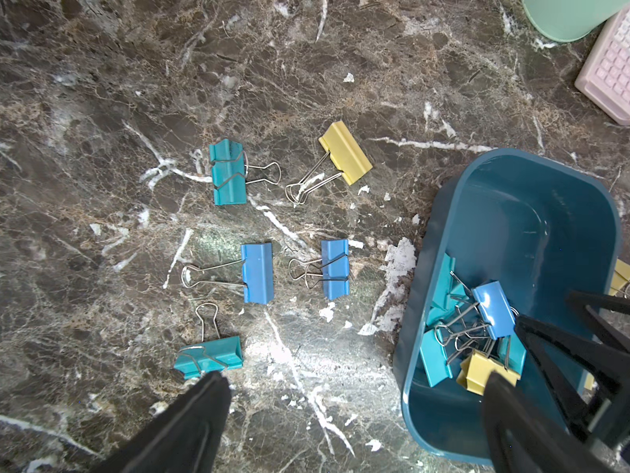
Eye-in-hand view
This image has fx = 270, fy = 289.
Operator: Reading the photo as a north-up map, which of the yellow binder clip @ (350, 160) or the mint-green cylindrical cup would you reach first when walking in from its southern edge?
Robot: the yellow binder clip
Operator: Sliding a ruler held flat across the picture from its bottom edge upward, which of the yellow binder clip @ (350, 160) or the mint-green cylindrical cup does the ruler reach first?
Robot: the yellow binder clip
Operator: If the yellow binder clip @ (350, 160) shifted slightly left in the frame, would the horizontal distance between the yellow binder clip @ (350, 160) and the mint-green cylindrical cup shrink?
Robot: no
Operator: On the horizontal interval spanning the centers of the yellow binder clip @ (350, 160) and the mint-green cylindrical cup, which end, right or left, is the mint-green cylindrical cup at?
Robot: right
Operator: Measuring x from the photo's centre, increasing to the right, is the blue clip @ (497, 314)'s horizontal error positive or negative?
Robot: positive
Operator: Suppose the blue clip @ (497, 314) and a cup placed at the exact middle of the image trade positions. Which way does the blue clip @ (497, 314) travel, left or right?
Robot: left
